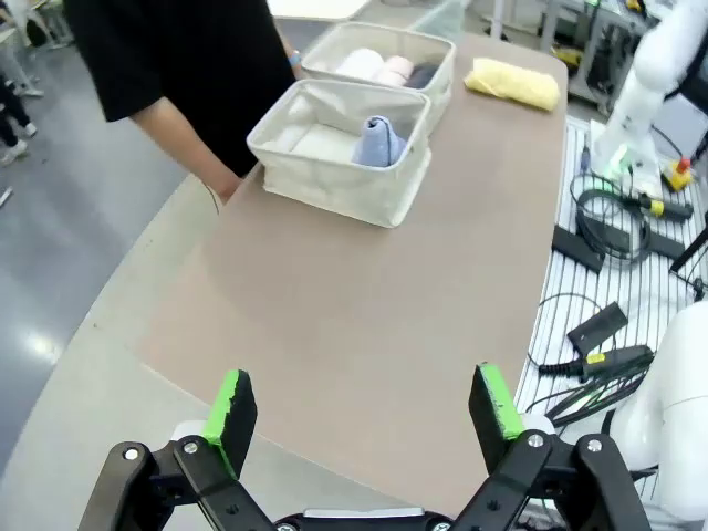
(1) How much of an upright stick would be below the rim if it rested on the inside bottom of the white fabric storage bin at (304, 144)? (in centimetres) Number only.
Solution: 12.7
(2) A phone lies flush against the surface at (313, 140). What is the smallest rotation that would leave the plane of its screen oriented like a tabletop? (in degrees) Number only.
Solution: 1
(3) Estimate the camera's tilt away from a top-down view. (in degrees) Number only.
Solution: 30
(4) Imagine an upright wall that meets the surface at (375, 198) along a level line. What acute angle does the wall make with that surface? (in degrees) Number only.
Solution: 2
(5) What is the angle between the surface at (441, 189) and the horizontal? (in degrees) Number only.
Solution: 0
